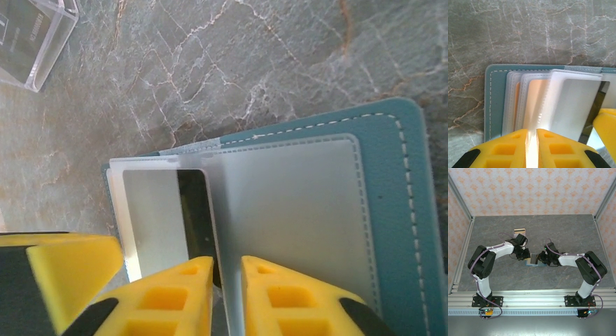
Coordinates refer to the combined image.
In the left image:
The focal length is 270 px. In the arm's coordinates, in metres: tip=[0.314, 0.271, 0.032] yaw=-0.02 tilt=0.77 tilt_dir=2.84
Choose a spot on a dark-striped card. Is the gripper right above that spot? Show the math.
Dark-striped card: pixel (196, 210)
Going straight down, the gripper lands at: (232, 266)
Gap right in the picture ≈ -0.015 m
Gap up in the picture ≈ 0.017 m
Picture right, in the arm's axes = (cos(yaw), sin(yaw)) = (cos(-0.02), sin(-0.02)) = (1.000, -0.020)
Picture up, in the arm's axes = (-sin(yaw), cos(yaw)) = (0.020, 1.000)
Move = gap right * picture right + gap up * picture up = -0.015 * (1.000, -0.020) + 0.017 * (0.020, 1.000) = (-0.015, 0.017) m
Goal = tip + move = (0.314, 0.271) + (-0.015, 0.017) = (0.299, 0.288) m
Distance to move = sqrt((-0.015)^2 + 0.017^2) = 0.023 m
Lined up (within 0.02 m)? 0.023 >= 0.02, so no
